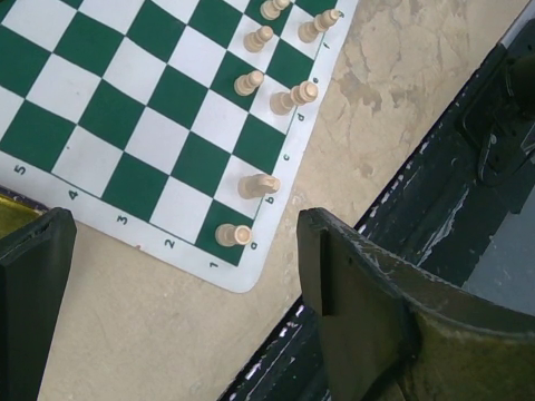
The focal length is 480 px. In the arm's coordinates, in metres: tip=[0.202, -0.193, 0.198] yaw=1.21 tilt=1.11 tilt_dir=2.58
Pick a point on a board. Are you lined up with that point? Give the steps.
Board: at (89, 110)
Going straight down, the gripper lands at: (97, 239)
Offset right in the image ≈ -0.012 m
Offset up in the image ≈ 0.085 m
Image right, in the arm's axes = (cos(yaw), sin(yaw)) = (cos(1.21), sin(1.21)) = (0.353, 0.936)
Image up, in the arm's axes = (-sin(yaw), cos(yaw)) = (-0.936, 0.353)
Move = offset right × image right + offset up × image up = -0.012 × (0.353, 0.936) + 0.085 × (-0.936, 0.353) = (-0.084, 0.019) m
New position = tip + move = (0.202, -0.193) + (-0.084, 0.019) = (0.118, -0.174) m
Length of the move = √((-0.084)² + 0.019²) = 0.086 m
Lined up (within 0.02 m)? 0.086 ≥ 0.02, so no
